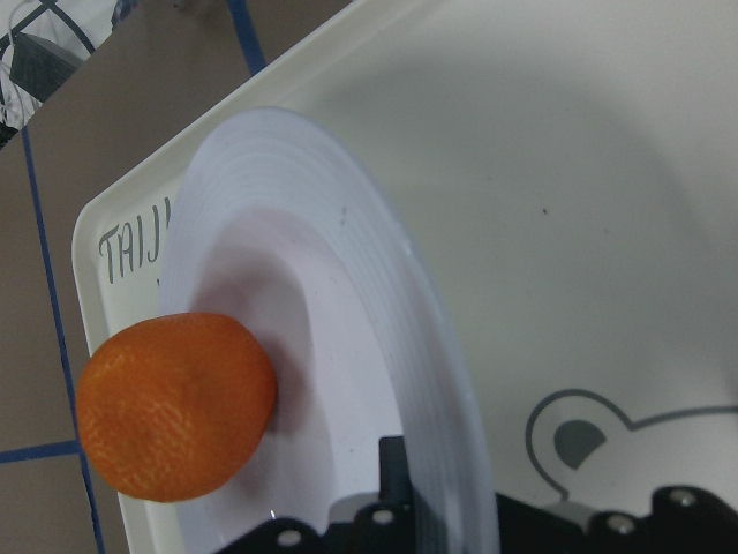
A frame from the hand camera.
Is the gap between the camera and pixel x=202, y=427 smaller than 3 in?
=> no
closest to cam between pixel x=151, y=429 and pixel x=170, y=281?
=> pixel x=151, y=429
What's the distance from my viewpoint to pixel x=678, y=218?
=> about 6.0 in
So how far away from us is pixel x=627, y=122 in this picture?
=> about 6.3 in
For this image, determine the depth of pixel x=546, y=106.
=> about 6.8 in
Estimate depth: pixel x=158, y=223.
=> about 11.8 in
